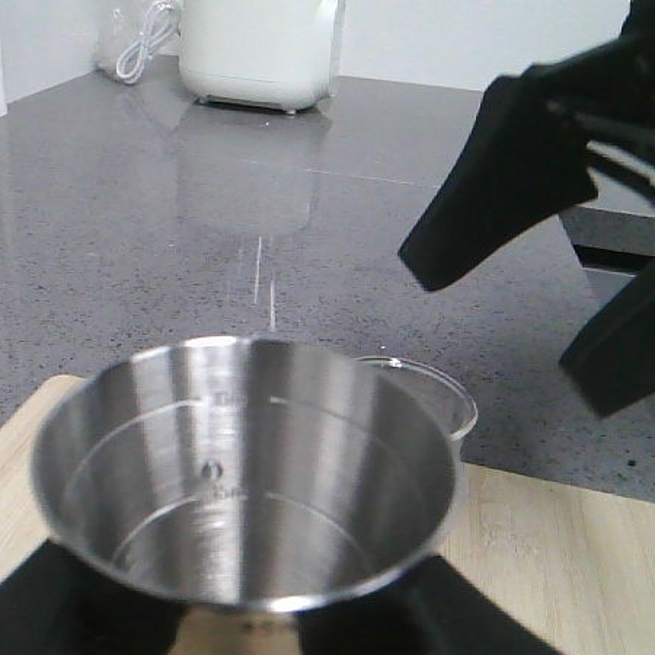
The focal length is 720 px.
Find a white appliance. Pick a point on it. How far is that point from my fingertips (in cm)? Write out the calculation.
Where the fingertips would meet: pixel (234, 524), depth ≈ 11.6 cm
White appliance: pixel (251, 51), depth ≈ 90.8 cm
Forward = object depth - fingertip depth = 90.8 - 11.6 = 79.2 cm
Right of the fingertips ≈ 1.9 cm
Down from the fingertips ≈ -37.1 cm
Distance = √(forward² + right² + down²) = √(79.2² + 1.9² + (-37.1)²) = 87.5 cm
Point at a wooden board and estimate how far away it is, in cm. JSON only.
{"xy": [600, 574], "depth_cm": 26.1}
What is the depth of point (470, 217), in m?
0.248
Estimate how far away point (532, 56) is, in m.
1.174
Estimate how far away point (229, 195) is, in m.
0.655
